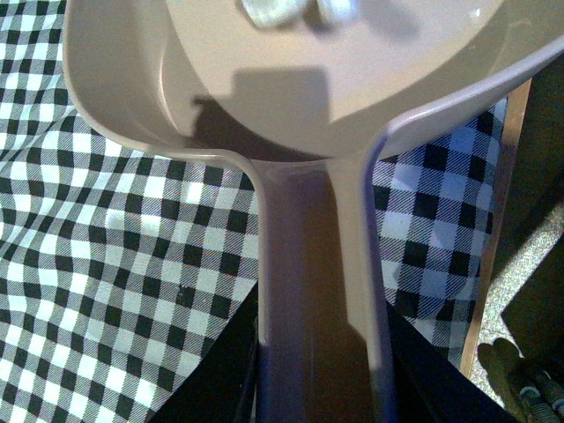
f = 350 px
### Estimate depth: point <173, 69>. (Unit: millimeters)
192 mm

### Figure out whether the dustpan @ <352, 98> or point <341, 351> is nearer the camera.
Point <341, 351>

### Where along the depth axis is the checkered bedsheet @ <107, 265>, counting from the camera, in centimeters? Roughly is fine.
19 cm

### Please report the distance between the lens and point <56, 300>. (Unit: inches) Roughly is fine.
8 in

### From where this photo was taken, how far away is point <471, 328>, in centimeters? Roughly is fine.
16 cm

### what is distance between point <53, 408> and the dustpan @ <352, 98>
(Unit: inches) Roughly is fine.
9 in

